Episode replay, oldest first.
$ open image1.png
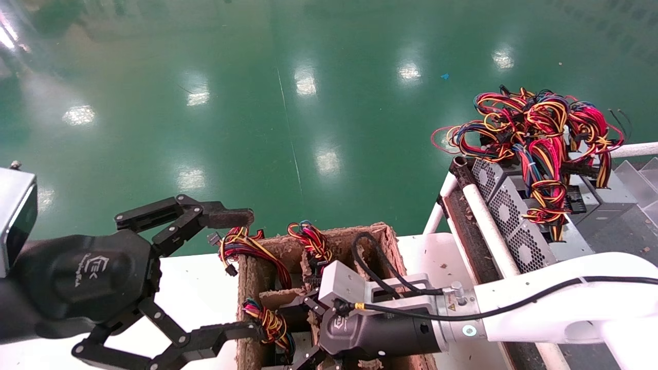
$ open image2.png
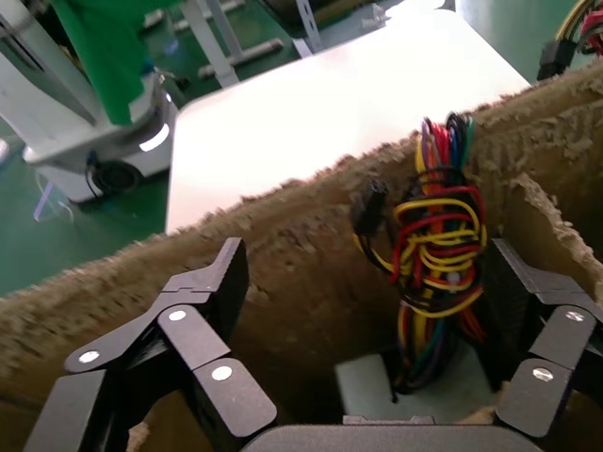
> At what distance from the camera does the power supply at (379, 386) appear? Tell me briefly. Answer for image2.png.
Depth: 234 millimetres.
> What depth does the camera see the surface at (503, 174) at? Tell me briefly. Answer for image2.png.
Somewhere near 184 millimetres.
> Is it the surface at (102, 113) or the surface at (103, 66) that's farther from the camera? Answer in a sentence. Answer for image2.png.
The surface at (102, 113) is further away.
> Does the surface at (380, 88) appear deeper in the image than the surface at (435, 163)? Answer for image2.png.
Yes.
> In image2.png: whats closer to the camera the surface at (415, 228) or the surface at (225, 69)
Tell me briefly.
The surface at (415, 228), it seems.
